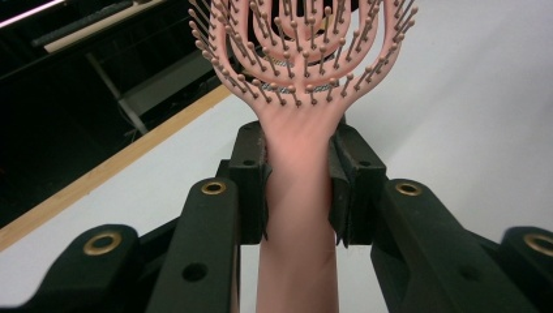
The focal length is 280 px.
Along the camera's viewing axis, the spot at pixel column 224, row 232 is 2.4 inches out.
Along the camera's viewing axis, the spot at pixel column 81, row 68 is 52.6 inches out.
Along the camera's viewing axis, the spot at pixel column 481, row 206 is 7.6 inches out.
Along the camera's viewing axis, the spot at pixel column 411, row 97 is 12.0 inches out.
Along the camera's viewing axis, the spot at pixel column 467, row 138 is 9.5 inches out.
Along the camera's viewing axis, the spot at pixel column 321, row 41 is 3.5 inches out.
